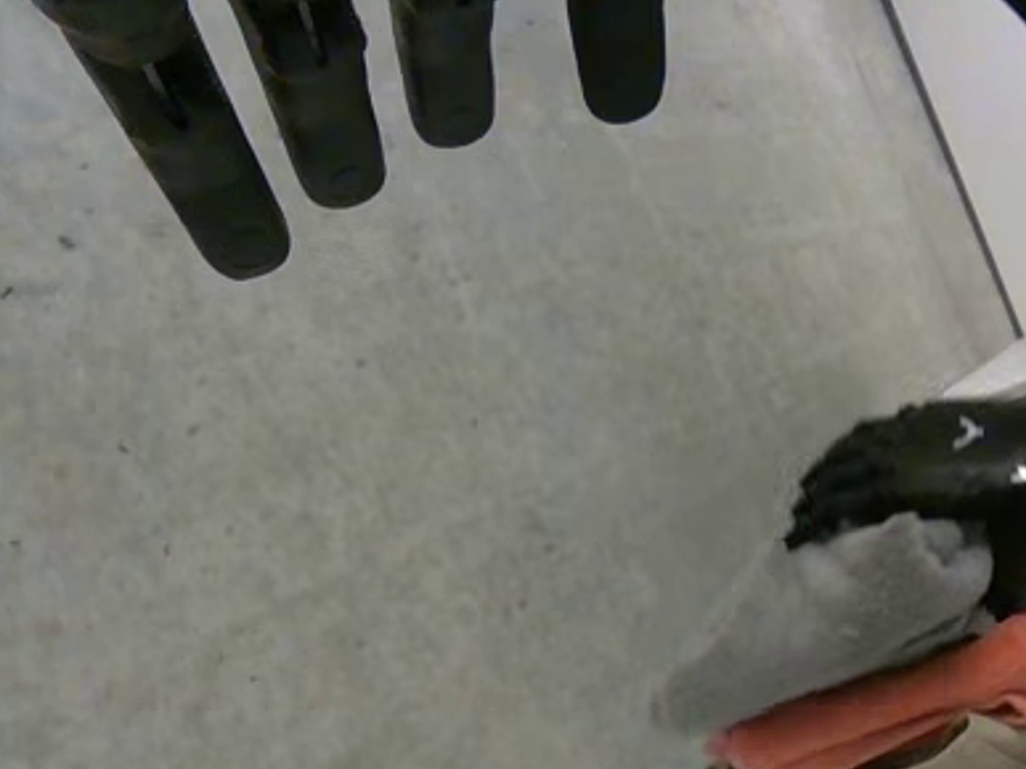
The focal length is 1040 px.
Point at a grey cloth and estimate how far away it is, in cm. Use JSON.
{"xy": [820, 616], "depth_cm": 53.7}
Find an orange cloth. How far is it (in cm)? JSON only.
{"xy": [815, 738], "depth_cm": 56.4}
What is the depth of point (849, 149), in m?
2.072
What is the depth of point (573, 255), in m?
1.211
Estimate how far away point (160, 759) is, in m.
0.673
